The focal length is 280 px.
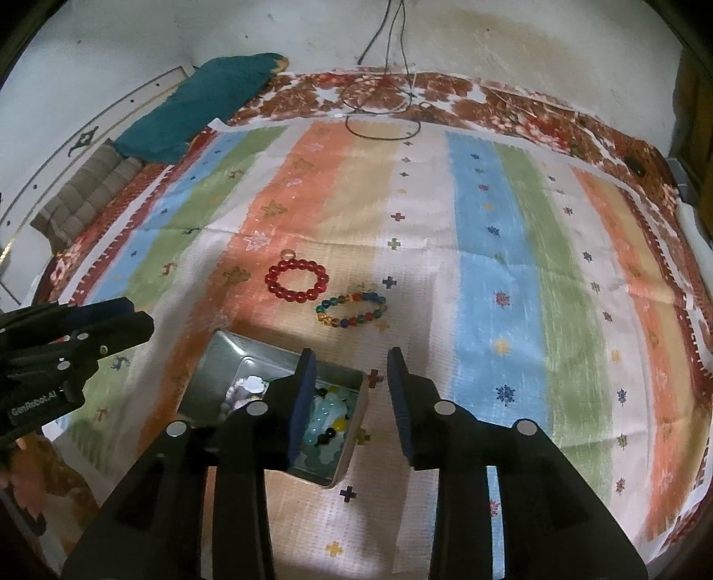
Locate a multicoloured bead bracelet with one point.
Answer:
(352, 310)

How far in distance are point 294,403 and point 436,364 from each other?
202 mm

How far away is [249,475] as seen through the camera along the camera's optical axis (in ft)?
0.166

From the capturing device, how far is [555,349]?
0.820ft

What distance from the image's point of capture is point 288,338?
28.1 centimetres

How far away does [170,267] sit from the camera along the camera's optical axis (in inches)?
13.57

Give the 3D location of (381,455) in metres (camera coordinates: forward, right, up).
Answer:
(0.210, 0.023, -0.143)

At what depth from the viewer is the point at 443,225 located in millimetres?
358

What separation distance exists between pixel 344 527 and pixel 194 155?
78.2 centimetres

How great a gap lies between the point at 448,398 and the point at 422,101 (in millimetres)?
748

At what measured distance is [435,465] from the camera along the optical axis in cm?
6.4

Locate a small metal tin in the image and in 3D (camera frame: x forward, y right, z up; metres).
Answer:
(214, 370), at (0.218, -0.128, -0.071)

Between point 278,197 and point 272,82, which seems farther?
point 272,82

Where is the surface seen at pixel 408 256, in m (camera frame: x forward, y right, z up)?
(0.330, 0.065, 0.043)

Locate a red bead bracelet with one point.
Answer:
(297, 281)

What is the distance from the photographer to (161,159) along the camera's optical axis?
56.7 centimetres

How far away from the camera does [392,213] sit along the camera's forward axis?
0.378m

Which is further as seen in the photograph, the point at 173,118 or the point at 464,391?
the point at 173,118

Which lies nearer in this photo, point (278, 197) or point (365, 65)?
point (278, 197)

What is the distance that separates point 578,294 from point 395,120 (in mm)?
545
